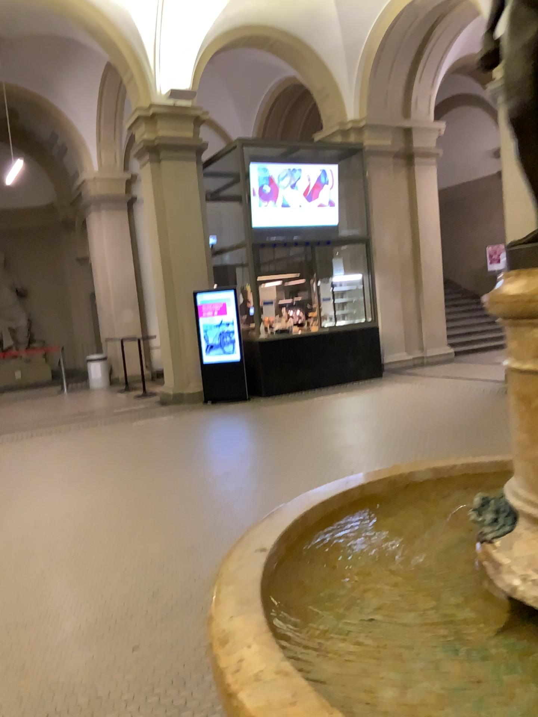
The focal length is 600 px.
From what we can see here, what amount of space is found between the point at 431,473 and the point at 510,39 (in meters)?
1.59

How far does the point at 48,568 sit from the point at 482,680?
117 inches

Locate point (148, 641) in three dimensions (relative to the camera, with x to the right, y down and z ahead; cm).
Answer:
(-54, 131, 268)

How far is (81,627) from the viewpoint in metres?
2.85

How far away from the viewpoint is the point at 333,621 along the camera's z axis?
1.48 m

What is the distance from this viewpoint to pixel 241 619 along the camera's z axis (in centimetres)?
126

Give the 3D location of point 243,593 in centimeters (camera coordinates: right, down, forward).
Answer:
(-6, 57, 139)

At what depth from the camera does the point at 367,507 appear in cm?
214

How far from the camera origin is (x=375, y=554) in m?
1.81

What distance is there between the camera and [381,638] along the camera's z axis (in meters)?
1.40

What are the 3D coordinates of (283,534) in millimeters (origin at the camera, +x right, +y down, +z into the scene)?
(46, 558, 1801)

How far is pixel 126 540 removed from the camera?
3.88 meters

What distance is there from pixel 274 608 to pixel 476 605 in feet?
1.66

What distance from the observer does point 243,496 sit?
4.55 metres

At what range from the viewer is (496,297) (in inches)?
53.3
